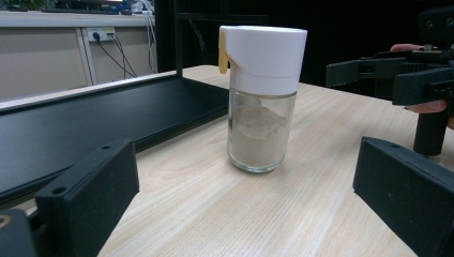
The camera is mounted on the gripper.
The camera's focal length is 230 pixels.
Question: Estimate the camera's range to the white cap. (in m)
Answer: 0.185

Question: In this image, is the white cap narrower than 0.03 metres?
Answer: no

